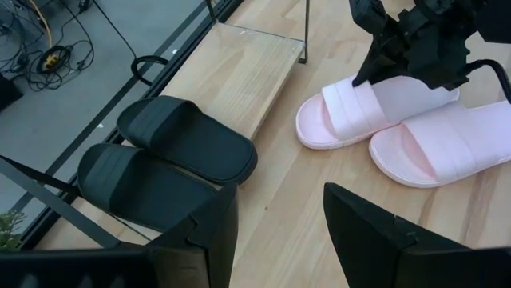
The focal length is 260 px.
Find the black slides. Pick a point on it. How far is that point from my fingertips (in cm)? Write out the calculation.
Where the fingertips would meet: at (281, 191), depth ≈ 11.0 cm
Black slides: at (163, 156), depth ≈ 35.8 cm
Ahead = object depth − fingertip depth = 35.8 − 11.0 = 24.8 cm
Right of the fingertips ≈ -14.1 cm
Down from the fingertips ≈ -0.5 cm
Distance = √(ahead² + right² + down²) = √(24.8² + (-14.1)² + (-0.5)²) = 28.5 cm
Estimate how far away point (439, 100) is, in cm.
39.9
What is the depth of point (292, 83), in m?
0.484
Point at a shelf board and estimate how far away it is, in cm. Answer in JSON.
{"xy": [231, 72], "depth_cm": 45.7}
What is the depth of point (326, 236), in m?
0.351
